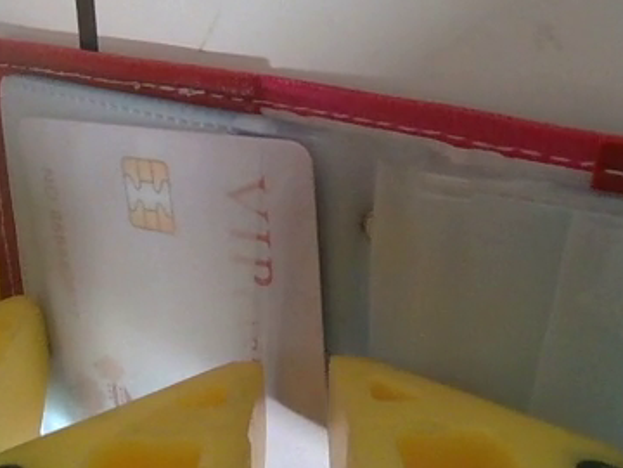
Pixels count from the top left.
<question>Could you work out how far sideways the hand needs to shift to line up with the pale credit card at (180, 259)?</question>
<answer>0.017 m left</answer>
